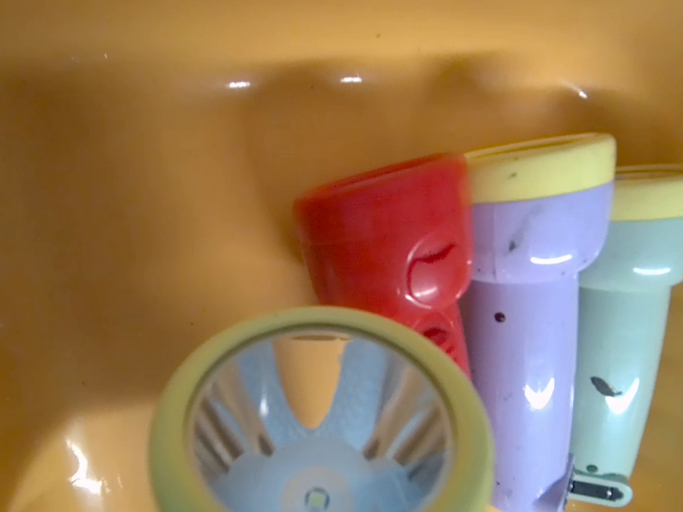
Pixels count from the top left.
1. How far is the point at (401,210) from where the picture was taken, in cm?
Close to 8.9 cm.
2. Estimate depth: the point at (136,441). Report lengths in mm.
Roughly 110 mm from the viewpoint.
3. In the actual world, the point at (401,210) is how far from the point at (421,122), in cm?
Close to 5.5 cm.
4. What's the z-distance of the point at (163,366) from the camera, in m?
It's about 0.111 m away.
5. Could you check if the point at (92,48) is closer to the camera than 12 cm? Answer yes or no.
Yes
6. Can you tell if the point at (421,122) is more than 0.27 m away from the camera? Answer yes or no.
No
